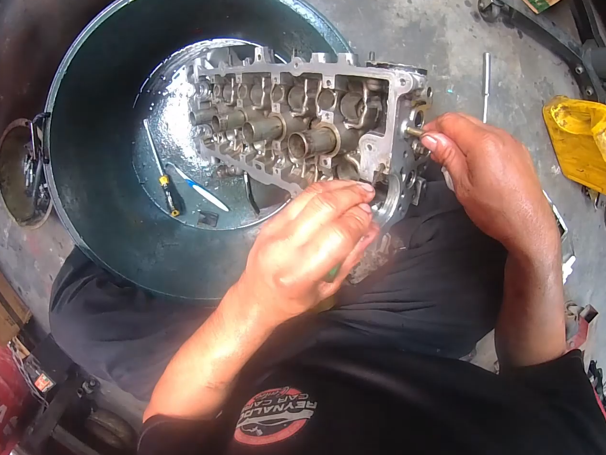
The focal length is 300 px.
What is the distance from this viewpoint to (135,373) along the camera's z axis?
32.9 cm

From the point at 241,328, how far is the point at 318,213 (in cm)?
12.9

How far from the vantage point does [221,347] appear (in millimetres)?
257

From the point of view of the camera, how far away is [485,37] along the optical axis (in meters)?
0.538

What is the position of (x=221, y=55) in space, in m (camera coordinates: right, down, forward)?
(-0.149, -0.327, 0.473)

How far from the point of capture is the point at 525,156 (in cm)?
18.5

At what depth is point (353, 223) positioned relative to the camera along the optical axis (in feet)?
0.662

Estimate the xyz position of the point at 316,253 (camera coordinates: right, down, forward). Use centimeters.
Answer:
(0.9, 1.7, 19.1)

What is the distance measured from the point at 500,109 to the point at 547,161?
243 millimetres

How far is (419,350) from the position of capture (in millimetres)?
335

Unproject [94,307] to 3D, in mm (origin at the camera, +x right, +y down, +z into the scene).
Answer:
(-289, 108, 325)

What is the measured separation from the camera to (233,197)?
0.670m

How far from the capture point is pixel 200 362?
265 millimetres

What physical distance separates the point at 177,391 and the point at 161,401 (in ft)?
0.109

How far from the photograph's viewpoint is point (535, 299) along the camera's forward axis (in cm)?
19.4

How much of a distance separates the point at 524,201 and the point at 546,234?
0.033m

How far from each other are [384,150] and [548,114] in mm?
739

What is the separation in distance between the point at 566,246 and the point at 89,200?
4.147 ft
